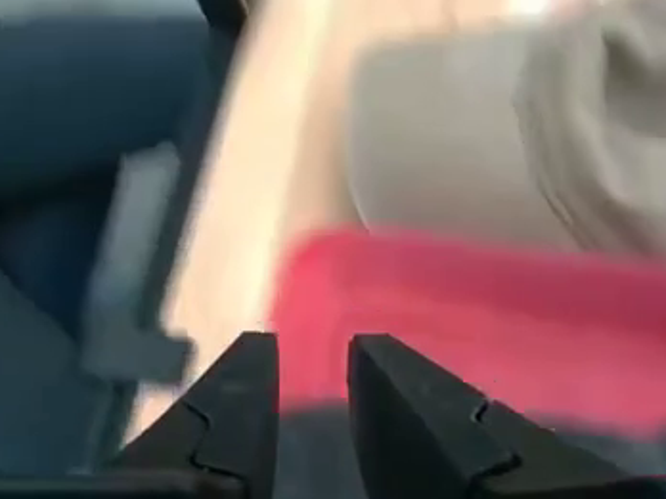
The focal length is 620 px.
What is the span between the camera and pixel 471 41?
296 millimetres

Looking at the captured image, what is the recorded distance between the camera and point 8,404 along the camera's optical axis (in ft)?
1.408

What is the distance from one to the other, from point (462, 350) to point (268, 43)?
0.699ft

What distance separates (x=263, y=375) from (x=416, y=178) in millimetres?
196

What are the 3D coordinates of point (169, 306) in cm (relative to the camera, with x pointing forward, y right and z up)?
(29.8, -8.0, -2.8)

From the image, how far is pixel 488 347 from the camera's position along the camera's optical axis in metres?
0.244

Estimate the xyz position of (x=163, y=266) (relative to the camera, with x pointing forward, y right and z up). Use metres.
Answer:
(0.307, -0.085, -0.009)

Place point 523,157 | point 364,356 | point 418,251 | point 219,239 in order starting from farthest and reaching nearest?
point 219,239 → point 523,157 → point 418,251 → point 364,356

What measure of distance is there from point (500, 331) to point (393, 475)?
0.557ft

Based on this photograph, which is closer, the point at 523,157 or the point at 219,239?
the point at 523,157

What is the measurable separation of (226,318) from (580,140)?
0.167 meters

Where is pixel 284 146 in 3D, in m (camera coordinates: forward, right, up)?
(0.328, -0.026, 0.054)

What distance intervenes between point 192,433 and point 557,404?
0.197 m

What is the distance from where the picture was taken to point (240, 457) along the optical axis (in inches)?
2.46

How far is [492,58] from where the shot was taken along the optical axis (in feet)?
0.924

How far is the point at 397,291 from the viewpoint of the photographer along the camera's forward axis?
0.245m

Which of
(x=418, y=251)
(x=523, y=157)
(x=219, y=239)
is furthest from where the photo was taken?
(x=219, y=239)

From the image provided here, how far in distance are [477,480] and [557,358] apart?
19.3cm

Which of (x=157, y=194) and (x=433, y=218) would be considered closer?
(x=433, y=218)

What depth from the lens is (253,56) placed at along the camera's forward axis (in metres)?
0.356

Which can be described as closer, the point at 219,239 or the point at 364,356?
the point at 364,356

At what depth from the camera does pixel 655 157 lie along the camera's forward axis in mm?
254

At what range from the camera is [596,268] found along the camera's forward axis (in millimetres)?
226
